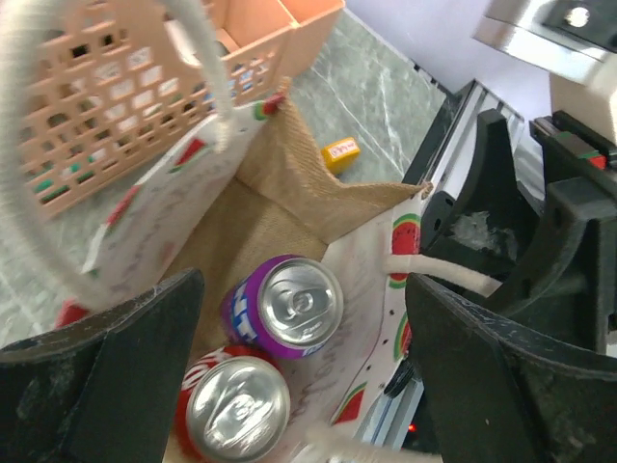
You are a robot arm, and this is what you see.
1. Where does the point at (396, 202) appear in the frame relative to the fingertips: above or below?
above
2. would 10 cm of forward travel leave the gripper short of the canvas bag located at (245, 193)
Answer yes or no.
yes
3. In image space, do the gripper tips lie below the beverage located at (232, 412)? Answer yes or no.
no
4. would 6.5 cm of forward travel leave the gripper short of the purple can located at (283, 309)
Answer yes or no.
no
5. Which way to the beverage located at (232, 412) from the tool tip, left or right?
left
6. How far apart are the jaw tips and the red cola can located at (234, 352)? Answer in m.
0.089
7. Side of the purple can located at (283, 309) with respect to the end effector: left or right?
left
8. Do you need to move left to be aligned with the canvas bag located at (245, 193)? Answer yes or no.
yes
